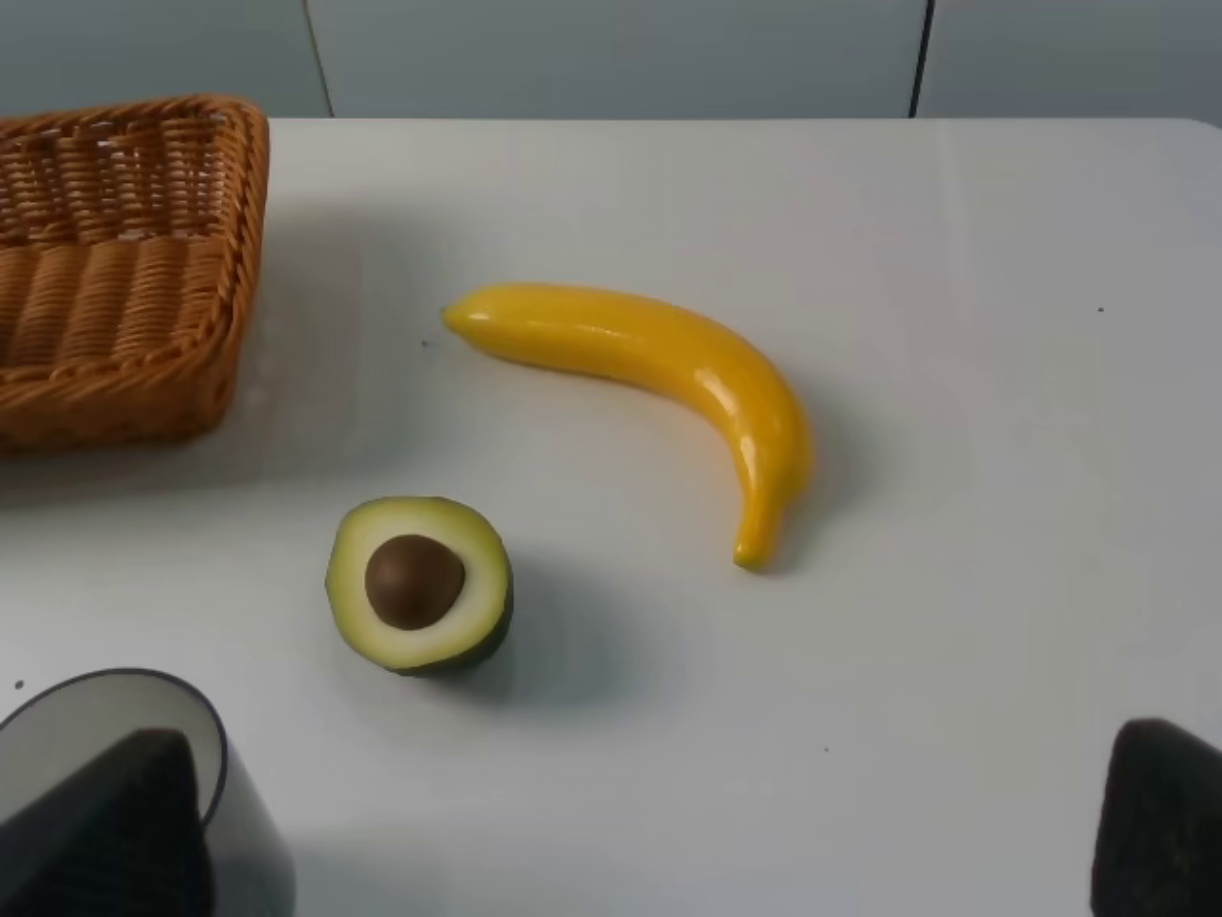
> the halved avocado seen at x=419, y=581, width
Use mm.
65 mm
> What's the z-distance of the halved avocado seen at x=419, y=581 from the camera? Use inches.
15.5 in
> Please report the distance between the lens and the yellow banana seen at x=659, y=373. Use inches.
19.8 in
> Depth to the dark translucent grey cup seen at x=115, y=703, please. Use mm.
315 mm
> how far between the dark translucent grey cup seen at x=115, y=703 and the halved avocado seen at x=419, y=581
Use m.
0.107 m
